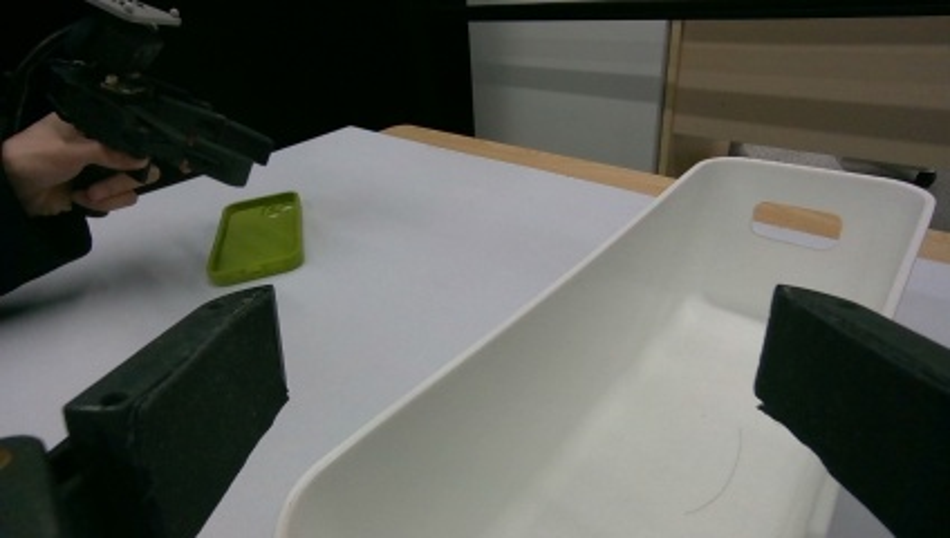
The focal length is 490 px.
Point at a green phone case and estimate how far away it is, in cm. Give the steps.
Pixel: (258, 240)
Endpoints: (213, 247), (301, 229)
Span in the image = sqrt((301 - 213)**2 + (247 - 229)**2) = 90 px
Physical span ~ 7.9 cm
Depth = focal length * physical span / span in the image = 490 * 7.9 / 90 = 43.0 cm
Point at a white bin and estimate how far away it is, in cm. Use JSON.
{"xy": [585, 431], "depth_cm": 23.0}
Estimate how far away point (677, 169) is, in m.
1.573
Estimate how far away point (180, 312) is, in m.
0.357
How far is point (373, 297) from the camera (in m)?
0.353
